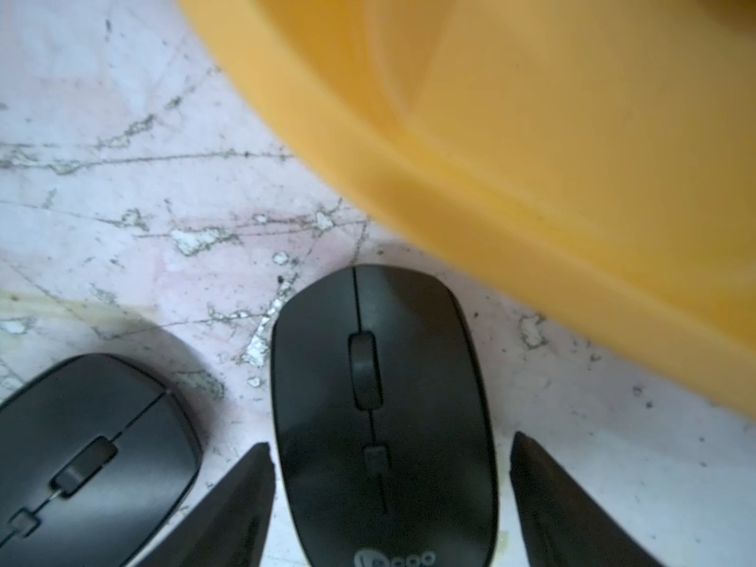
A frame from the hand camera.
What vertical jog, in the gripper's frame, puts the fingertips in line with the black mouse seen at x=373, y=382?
Up 2.8 cm
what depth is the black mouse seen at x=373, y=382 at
About 8.4 cm
